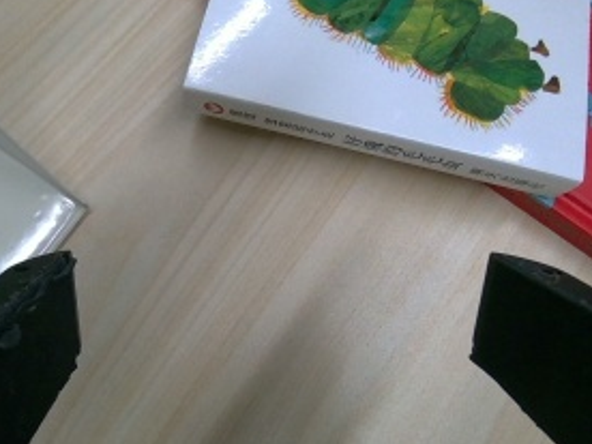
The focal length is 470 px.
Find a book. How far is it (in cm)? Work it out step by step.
Location: (427, 76)
Opposite edges: (185, 91), (586, 91)
Apparent span = 586 - 185 = 401 px
Real span ≈ 13.1 cm
Distance from the camera = focal length × real span / apparent span = 470 × 13.1 / 401 = 15.4 cm
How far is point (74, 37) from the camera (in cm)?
17.9
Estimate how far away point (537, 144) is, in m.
0.14
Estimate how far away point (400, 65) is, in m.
0.15
